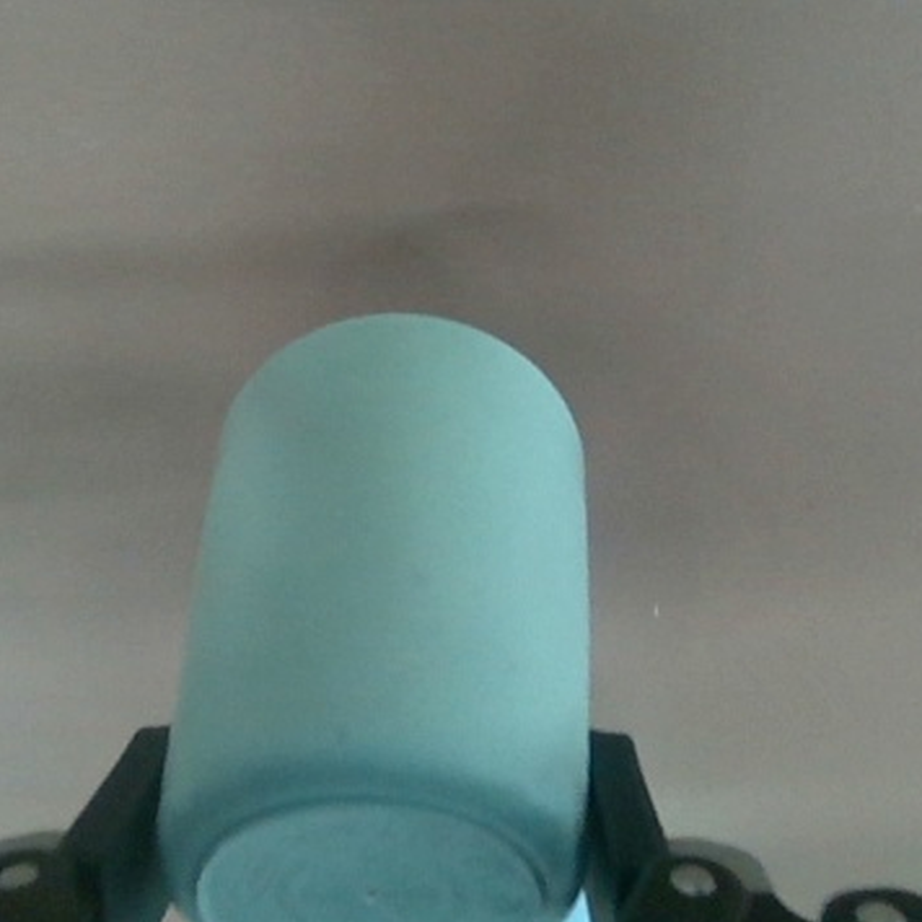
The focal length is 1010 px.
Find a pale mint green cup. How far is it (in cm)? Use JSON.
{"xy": [379, 773], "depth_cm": 11.5}
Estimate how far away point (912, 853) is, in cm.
40.3
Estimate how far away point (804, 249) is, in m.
0.249
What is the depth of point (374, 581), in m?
0.133
